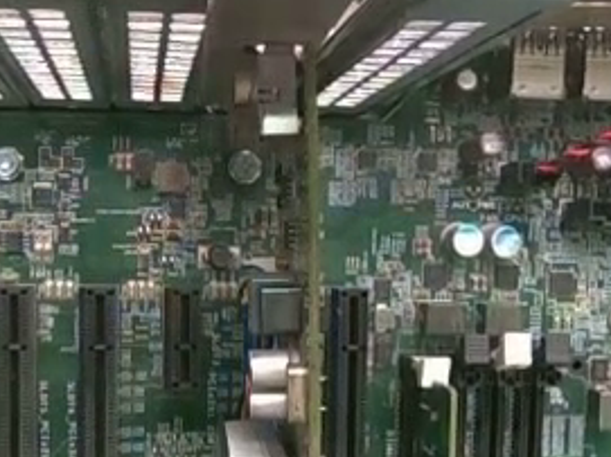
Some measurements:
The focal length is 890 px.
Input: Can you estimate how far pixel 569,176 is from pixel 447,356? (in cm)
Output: 6.1 centimetres.
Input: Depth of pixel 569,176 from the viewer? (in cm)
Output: 23.7 centimetres.
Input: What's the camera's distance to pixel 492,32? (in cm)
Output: 14.5 centimetres.
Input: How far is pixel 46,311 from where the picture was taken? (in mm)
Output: 214 millimetres.
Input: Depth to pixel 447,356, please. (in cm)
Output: 21.2 centimetres.
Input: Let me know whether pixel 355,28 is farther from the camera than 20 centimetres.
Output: No.
